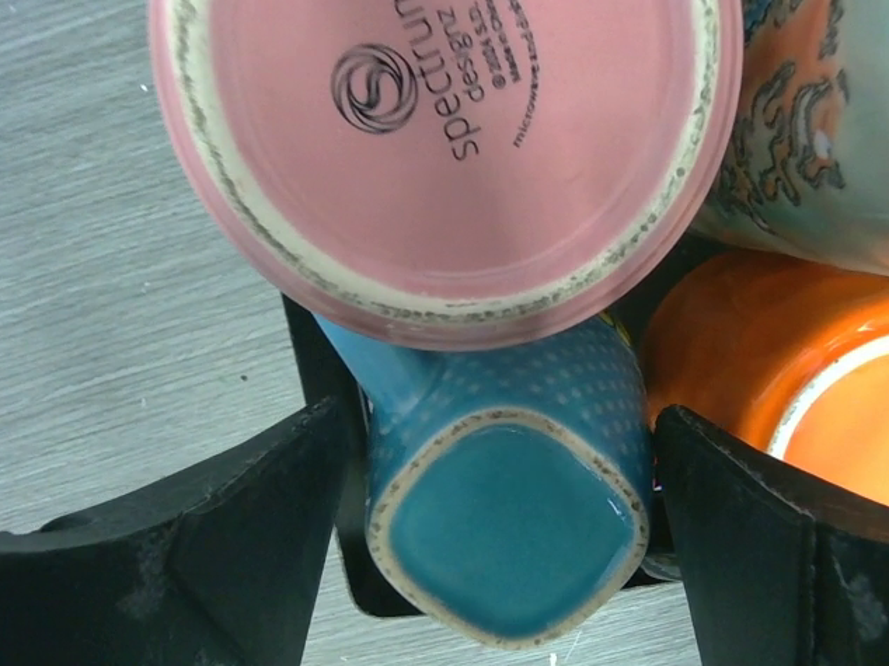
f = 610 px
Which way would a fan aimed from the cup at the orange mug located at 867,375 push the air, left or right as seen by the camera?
right
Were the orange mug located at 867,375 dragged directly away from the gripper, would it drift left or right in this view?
right
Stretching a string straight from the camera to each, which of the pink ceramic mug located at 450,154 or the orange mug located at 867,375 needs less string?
the pink ceramic mug
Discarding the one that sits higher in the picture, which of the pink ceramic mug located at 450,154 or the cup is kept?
the cup
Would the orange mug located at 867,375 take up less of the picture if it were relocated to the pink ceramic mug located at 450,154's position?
no
